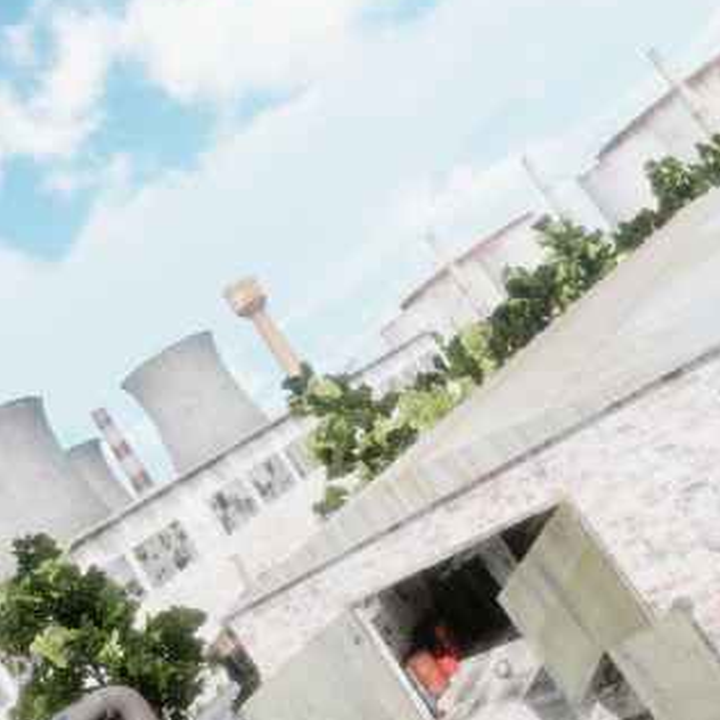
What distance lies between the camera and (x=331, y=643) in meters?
15.0

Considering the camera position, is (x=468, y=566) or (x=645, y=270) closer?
(x=468, y=566)

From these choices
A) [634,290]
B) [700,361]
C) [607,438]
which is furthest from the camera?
[634,290]

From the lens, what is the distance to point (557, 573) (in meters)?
11.3

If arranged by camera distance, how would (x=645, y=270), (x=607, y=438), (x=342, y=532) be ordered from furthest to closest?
(x=645, y=270) > (x=342, y=532) > (x=607, y=438)

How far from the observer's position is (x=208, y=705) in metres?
35.1

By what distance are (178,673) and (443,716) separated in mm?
6596

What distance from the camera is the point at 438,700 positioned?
18971 millimetres

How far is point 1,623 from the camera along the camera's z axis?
61.8ft

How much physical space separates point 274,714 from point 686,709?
7.15 m

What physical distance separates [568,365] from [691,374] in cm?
407

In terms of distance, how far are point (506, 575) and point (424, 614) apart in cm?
311

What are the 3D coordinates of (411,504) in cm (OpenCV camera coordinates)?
(94, 259, 1360)

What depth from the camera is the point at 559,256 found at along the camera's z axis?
6006 cm

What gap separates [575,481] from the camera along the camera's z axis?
12.1 metres

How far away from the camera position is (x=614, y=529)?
12.0 meters

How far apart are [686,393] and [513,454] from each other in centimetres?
289

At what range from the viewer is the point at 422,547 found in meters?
14.1

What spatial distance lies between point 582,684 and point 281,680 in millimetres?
6147

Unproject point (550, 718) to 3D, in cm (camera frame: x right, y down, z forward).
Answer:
(371, 693, 1487)

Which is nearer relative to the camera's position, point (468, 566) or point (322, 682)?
point (322, 682)

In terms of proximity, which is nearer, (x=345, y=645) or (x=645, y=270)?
(x=345, y=645)

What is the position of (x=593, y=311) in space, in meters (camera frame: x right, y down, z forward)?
(6.82, -1.49, 21.19)
